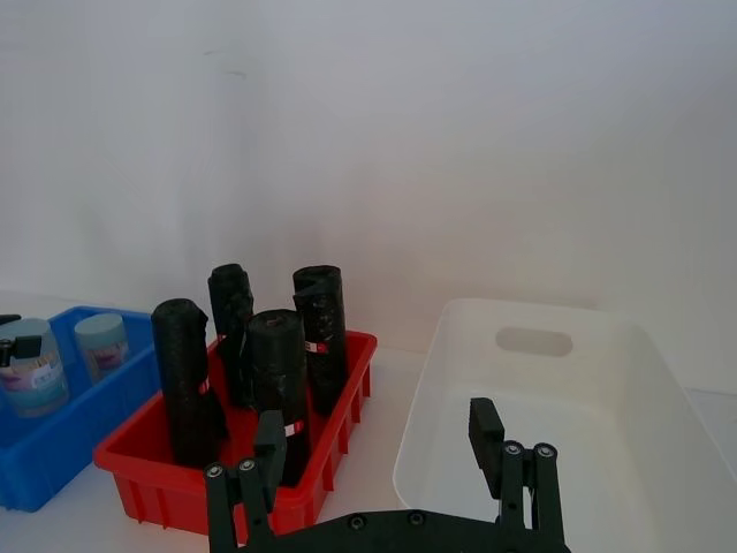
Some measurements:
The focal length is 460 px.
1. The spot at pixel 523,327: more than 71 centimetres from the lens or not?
no
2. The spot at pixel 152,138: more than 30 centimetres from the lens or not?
yes
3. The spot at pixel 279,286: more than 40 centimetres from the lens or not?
yes
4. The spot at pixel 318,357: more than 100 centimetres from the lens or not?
no
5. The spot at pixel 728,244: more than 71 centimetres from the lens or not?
no
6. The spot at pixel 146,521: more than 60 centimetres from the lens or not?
no
